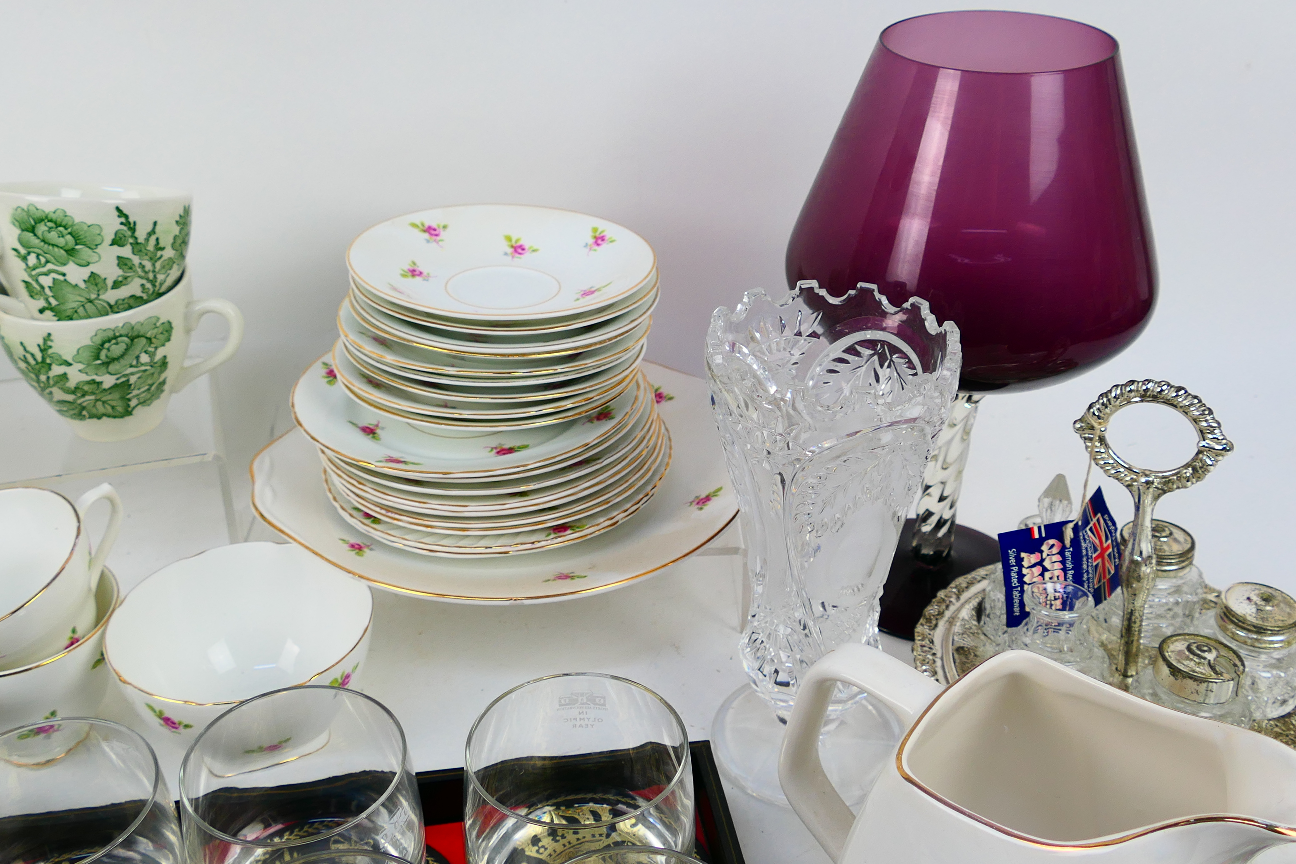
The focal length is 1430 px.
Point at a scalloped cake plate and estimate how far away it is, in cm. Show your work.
Position in the image: (524, 574)
Edges: (279, 531), (734, 504)
Size in pixels = √((734 - 279)² + (531 - 504)²) = 456 px
Real size ≈ 22.2 cm
Depth = focal length · real size / size in pixels = 1430 · 22.2 / 456 = 69.6 cm
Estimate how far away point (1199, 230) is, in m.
0.891
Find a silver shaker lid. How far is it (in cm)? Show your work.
Position in the image: (1198, 669)
Edges: (1156, 656), (1240, 680)
Size in pixels = √((1240 - 1156)² + (680 - 656)²) = 87 px
Real size ≈ 3.5 cm
Depth = focal length · real size / size in pixels = 1430 · 3.5 / 87 = 57.5 cm
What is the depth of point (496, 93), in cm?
79.3
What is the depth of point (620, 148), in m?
0.824
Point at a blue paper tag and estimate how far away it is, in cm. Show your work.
Position in the image: (1062, 557)
Edges: (1003, 582), (1115, 534)
Size in pixels = √((1115 - 1003)² + (582 - 534)²) = 122 px
Real size ≈ 5.3 cm
Depth = focal length · real size / size in pixels = 1430 · 5.3 / 122 = 62.1 cm
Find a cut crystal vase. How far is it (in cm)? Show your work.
Position in the image: (819, 499)
Edges: (780, 798), (846, 293)
Size in pixels = √((846 - 780)² + (798 - 293)²) = 509 px
Real size ≈ 20.7 cm
Depth = focal length · real size / size in pixels = 1430 · 20.7 / 509 = 58.2 cm
